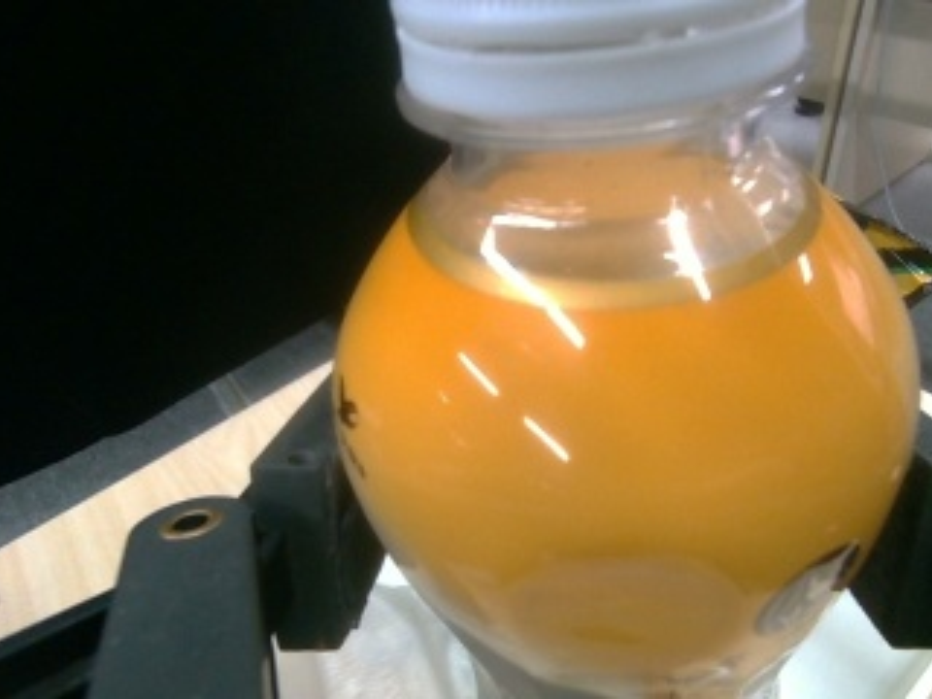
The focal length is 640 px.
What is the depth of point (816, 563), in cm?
6.4
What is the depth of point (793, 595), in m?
0.065
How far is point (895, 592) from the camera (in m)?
0.080
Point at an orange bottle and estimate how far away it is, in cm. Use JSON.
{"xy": [624, 482], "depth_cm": 5.7}
